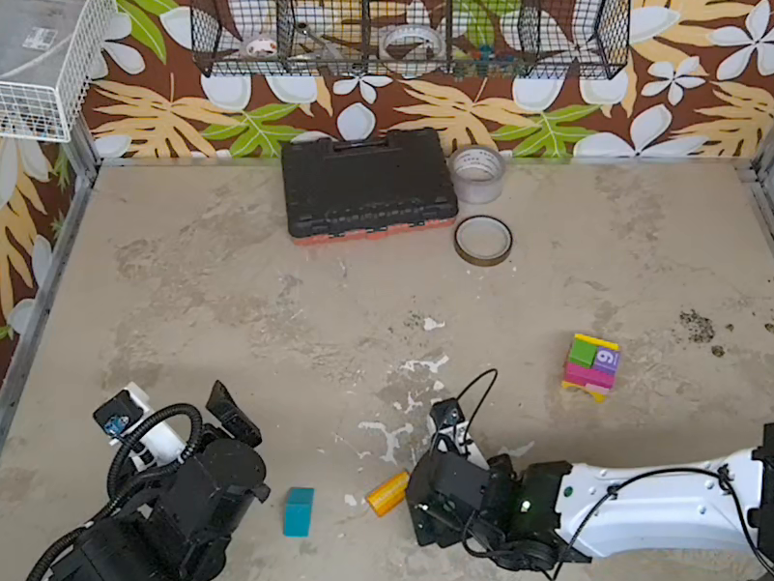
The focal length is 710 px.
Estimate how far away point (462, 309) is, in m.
1.063
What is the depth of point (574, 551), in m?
0.601
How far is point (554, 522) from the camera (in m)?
0.591
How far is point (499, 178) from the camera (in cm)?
116.6
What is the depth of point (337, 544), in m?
0.839
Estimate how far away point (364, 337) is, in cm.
101.2
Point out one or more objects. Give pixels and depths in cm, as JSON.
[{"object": "teal wood block", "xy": [300, 508], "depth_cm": 86.2}, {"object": "yellow block", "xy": [596, 396], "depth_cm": 93.8}, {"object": "white tape roll in basket", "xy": [408, 42], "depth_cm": 100.7}, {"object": "black tool case", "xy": [331, 188], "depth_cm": 113.9}, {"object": "brown tape roll", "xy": [479, 240], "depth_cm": 111.8}]
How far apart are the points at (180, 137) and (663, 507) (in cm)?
97.9
